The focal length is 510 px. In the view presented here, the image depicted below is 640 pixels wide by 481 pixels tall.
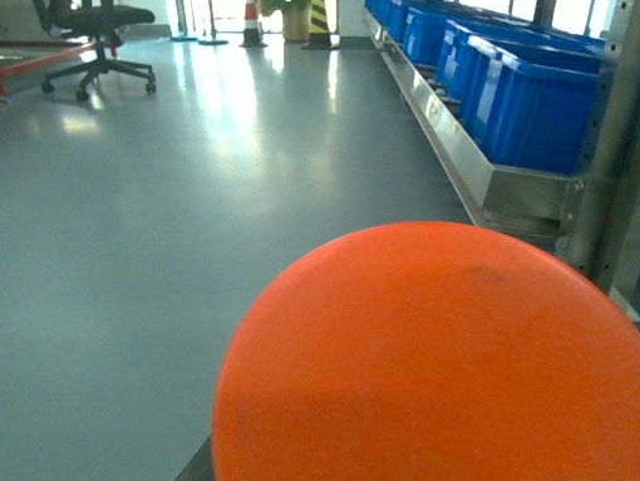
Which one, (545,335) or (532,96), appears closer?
(545,335)

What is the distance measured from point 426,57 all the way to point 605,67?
1032 millimetres

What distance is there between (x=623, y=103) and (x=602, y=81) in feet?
0.140

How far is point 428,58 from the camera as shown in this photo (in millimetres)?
1642

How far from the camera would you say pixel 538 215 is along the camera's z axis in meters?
0.813

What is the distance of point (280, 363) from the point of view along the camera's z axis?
73mm

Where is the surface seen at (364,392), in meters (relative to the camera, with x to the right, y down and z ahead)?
(0.006, 0.021, 0.069)

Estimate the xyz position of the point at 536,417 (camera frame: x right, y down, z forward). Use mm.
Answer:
(29, 24, 65)

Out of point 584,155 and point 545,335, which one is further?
point 584,155

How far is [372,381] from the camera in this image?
69 mm

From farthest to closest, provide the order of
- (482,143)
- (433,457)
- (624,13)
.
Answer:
(482,143) > (624,13) > (433,457)

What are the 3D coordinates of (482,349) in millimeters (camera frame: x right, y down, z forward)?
(23, 15, 69)

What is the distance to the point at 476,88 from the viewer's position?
100.4cm

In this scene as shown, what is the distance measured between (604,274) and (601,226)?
0.077 meters

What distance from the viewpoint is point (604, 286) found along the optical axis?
763 mm

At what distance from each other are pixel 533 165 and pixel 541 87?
12.7cm

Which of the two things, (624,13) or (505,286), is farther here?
(624,13)

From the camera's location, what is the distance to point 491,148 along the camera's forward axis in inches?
34.10

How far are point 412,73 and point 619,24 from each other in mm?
936

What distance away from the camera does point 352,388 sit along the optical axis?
6.9 cm

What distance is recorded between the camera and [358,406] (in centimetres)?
6.8

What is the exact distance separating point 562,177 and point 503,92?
182 millimetres

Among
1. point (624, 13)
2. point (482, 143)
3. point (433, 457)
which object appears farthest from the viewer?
point (482, 143)
